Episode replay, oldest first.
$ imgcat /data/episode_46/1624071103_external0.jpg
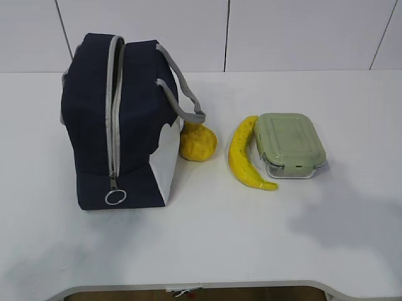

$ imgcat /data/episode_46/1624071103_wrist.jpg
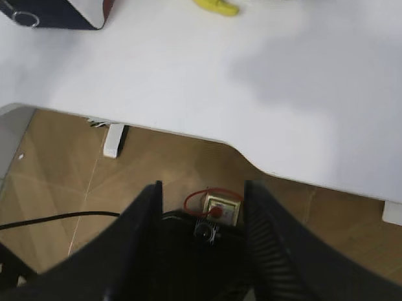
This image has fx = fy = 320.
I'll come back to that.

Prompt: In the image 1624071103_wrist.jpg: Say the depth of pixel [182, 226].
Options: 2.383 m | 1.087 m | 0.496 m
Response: 1.087 m

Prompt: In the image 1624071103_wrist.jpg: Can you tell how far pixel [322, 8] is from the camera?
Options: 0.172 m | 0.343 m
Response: 0.343 m

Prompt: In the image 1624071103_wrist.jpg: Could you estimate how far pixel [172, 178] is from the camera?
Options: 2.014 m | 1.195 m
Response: 1.195 m

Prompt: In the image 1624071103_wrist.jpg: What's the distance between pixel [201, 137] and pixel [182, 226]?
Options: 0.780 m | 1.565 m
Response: 0.780 m

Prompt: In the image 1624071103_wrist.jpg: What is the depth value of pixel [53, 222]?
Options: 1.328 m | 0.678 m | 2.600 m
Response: 1.328 m

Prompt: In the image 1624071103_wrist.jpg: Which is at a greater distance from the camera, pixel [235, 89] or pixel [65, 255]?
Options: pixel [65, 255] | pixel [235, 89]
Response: pixel [65, 255]

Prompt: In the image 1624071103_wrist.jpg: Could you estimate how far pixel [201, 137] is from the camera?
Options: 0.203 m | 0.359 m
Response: 0.359 m

